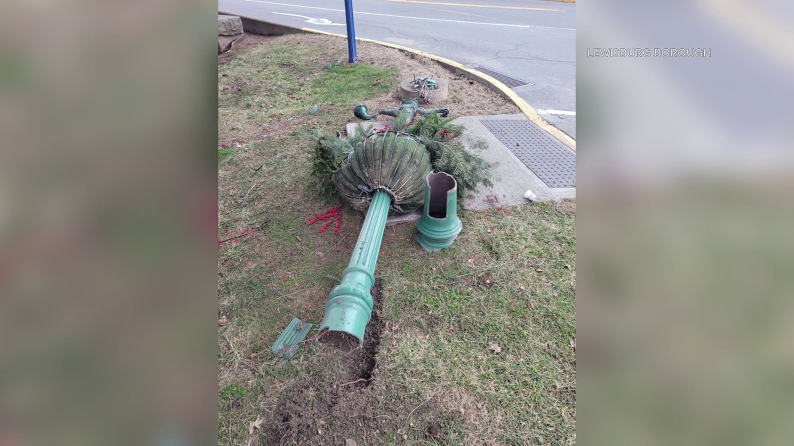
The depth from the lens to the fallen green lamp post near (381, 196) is four hundred sixty-five centimetres.
